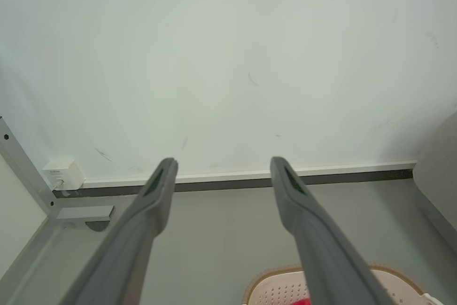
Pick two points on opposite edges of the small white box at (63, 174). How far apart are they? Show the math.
Actual span ≈ 10.3 cm
Edge pixels: (57, 161), (72, 190)
Span in the image = √((72 − 57)² + (190 − 161)²) = 33 px
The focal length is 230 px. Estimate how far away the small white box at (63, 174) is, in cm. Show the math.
Distance = focal length × actual span / span in the image = 230 × 10.3 / 33 = 71.8 cm
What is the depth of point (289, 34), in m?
0.526
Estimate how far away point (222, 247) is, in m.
0.616
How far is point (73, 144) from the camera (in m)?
0.718
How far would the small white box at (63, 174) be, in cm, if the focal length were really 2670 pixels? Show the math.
Distance = focal length × actual span / span in the image = 2670 × 10.3 / 33 = 833.4 cm
